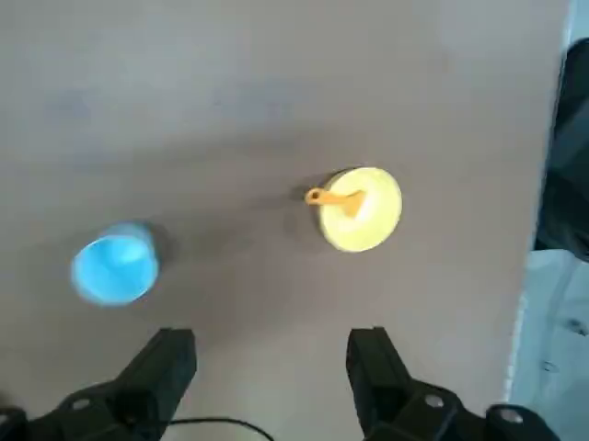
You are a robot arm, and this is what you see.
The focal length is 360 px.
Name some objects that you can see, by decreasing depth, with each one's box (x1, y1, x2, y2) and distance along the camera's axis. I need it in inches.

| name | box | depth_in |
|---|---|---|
| orange spoon | [305, 187, 365, 218] | 19.9 |
| blue cup | [71, 223, 159, 306] | 17.2 |

